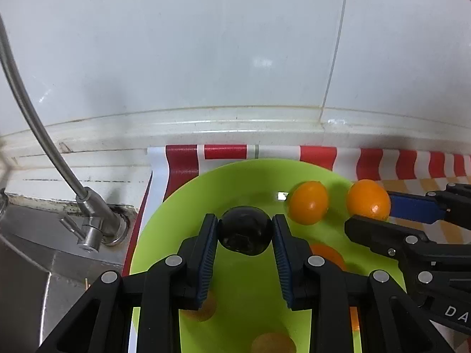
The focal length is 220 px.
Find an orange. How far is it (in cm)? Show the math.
Location: (308, 198)
Edges: (306, 181), (309, 225)
Span in the image = √((309 − 306)² + (225 − 181)²) = 44 px
Real span ≈ 3.5 cm
Depth = focal length × real span / span in the image = 220 × 3.5 / 44 = 17.5 cm
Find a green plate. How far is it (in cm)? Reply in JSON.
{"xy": [247, 179], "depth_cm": 19.6}
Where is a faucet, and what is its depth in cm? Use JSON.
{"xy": [87, 208], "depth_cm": 14.8}
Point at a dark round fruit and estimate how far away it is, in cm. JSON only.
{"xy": [245, 233], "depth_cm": 10.7}
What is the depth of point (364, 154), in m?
0.219
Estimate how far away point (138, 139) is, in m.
0.205
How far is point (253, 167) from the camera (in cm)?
20.2
